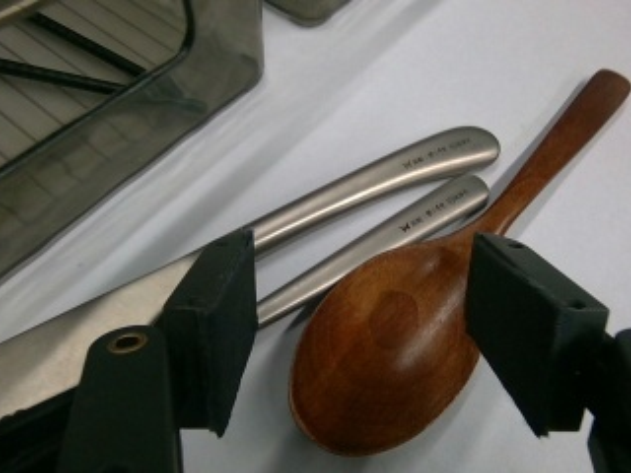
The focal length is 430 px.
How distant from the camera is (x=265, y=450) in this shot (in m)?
0.110

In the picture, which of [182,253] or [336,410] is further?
[182,253]

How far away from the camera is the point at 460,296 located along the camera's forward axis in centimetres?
9.8

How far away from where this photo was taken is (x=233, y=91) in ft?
0.519

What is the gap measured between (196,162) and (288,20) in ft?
0.275

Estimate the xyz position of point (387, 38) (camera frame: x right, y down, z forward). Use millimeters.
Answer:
(32, -87, 187)

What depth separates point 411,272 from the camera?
0.330 ft

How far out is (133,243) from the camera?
136 millimetres

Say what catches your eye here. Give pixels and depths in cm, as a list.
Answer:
- wooden spoon (391, 334): 9.2 cm
- flat metal blade (36, 345): 11.6 cm

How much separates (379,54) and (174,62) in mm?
92

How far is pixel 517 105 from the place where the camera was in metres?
0.171

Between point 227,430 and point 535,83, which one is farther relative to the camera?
point 535,83

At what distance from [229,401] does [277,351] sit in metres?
0.045

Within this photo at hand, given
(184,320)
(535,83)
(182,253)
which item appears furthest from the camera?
(535,83)

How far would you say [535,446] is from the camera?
11.2cm

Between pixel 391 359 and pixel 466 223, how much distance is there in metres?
0.071

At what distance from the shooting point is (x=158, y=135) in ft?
0.462

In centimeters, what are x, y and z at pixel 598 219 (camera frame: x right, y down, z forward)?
(9.9, -0.6, 14.7)
